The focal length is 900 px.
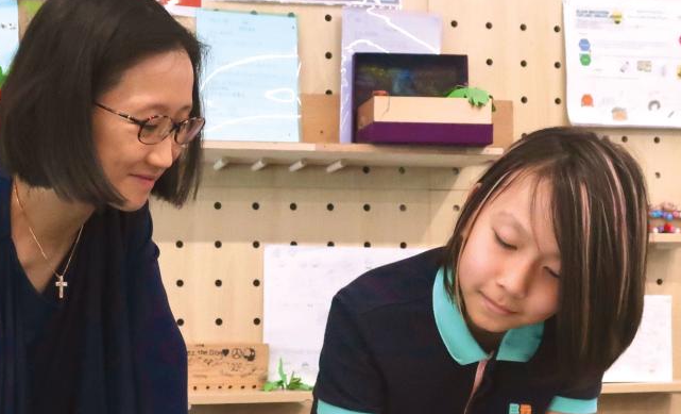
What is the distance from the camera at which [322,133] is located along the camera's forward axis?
204 cm

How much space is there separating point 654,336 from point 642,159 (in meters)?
0.44

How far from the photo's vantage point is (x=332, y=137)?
2.05 m

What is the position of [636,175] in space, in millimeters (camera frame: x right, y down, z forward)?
(339, -35, 1053)

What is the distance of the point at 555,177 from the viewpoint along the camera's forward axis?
1.02m

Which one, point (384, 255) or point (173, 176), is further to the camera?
point (384, 255)

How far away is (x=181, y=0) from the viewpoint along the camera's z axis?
2.04 m

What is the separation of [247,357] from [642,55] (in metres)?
1.22

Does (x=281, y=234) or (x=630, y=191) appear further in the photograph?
(x=281, y=234)

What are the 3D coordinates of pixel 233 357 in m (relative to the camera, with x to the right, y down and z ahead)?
(-0.23, 0.32, 1.91)

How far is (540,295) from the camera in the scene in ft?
3.37

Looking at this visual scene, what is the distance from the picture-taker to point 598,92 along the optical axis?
7.38ft

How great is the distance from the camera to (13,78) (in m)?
0.95

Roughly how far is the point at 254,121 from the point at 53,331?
39.0 inches

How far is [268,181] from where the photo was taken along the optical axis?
2065 mm

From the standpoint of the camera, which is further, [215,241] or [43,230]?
[215,241]

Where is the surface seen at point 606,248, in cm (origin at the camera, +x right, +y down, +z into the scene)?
(29, 5, 100)

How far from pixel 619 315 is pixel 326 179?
1139 mm

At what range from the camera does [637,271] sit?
103 cm

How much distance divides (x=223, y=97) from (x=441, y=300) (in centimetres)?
95

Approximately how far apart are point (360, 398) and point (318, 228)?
99cm
